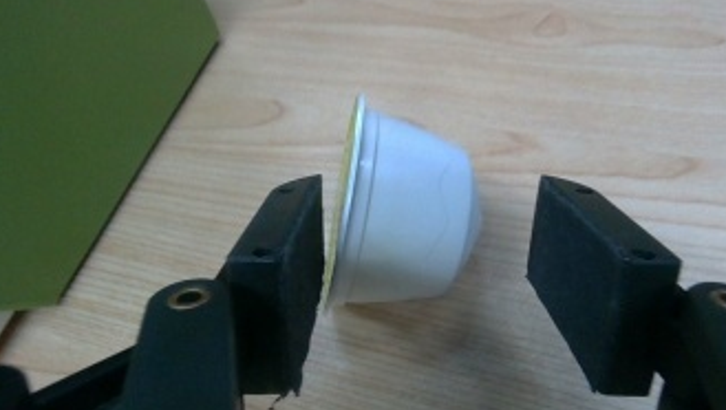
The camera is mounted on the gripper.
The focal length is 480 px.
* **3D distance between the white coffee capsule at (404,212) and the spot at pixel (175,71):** 13 centimetres
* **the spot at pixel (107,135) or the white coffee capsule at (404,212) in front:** the white coffee capsule at (404,212)
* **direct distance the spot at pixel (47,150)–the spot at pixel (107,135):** 2 centimetres
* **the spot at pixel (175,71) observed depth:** 18 centimetres
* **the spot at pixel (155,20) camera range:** 16 centimetres
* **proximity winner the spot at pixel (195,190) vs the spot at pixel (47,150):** the spot at pixel (47,150)
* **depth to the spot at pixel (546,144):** 15 centimetres
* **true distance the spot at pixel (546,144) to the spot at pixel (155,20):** 14 centimetres
